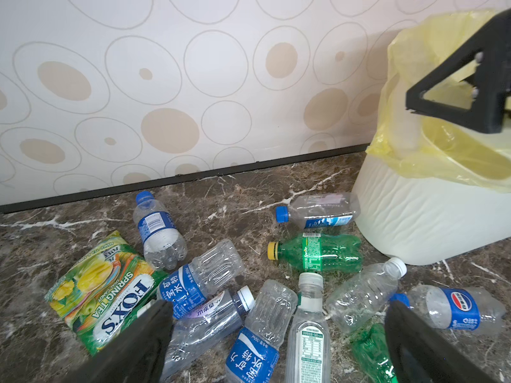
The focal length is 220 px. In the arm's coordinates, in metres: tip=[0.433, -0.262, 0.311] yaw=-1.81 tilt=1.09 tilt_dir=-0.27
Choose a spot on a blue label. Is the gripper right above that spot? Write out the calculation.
Blue label: pixel (259, 351)
Spot straight below the gripper: (265, 343)
Gap right in the picture ≈ -0.007 m
Gap up in the picture ≈ -0.008 m
Picture right, in the arm's axes = (cos(yaw), sin(yaw)) = (cos(-1.81), sin(-1.81)) = (-0.237, -0.972)
Picture up, in the arm's axes = (-sin(yaw), cos(yaw)) = (0.972, -0.237)
Move = gap right · picture right + gap up · picture up = -0.007 · (-0.237, -0.972) + (-0.008) · (0.972, -0.237) = (-0.006, 0.009) m
New position = tip + move = (0.433, -0.262) + (-0.006, 0.009) = (0.427, -0.253) m
Length of the move = √((-0.006)² + 0.009²) = 0.011 m
Lined up (within 0.02 m)? 0.011 < 0.02, so yes
